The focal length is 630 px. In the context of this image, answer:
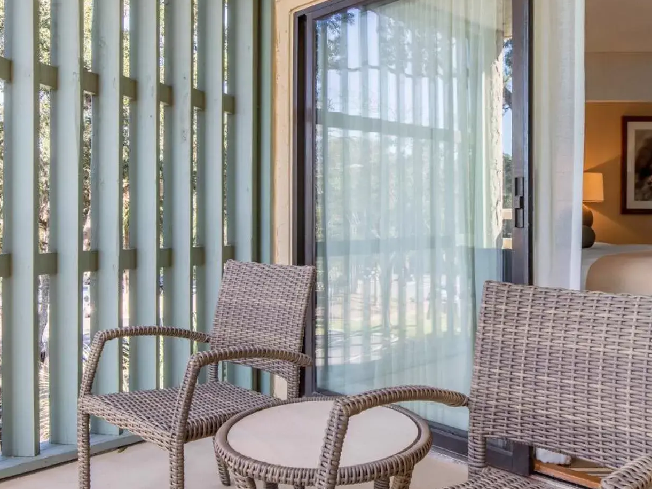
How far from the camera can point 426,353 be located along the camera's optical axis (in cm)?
274

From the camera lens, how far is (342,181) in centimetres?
309

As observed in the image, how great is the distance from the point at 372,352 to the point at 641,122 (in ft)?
14.6

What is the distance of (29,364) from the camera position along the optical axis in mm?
2615

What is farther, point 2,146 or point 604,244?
point 604,244

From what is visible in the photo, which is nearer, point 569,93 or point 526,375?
point 526,375

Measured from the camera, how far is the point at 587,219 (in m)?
5.65

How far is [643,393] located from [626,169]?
5.35m

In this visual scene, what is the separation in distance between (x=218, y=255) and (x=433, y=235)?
1107mm

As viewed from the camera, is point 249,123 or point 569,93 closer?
point 569,93

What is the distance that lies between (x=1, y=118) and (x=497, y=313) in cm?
211

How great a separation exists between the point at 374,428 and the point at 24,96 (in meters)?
1.93

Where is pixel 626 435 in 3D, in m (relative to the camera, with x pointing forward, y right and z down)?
(1.33, 0.64, 0.41)

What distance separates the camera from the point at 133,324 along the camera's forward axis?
9.75ft

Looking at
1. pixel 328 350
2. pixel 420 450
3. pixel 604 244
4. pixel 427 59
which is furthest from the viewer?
pixel 604 244

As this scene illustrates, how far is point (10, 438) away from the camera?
2.63 m

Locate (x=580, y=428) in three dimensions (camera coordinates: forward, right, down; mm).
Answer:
(1419, 577, 416)

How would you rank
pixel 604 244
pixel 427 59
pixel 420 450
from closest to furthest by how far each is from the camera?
1. pixel 420 450
2. pixel 427 59
3. pixel 604 244

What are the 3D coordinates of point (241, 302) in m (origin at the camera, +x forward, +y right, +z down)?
(2.37, -0.31, 0.21)

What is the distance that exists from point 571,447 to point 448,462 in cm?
122

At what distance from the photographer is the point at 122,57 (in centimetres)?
283

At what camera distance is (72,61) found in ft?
8.82

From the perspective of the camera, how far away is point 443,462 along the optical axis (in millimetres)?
2584
